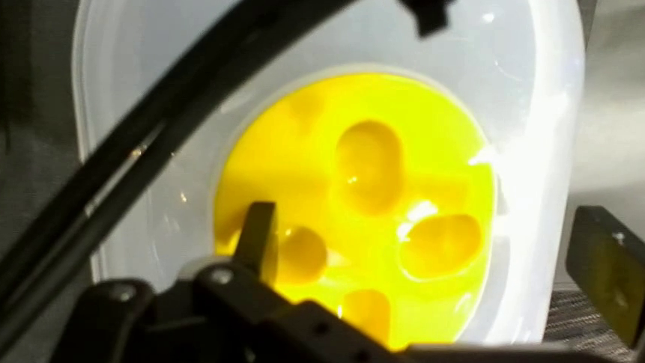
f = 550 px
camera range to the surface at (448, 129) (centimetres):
17.3
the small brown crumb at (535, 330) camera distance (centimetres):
Not in frame
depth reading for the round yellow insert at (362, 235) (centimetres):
17.3
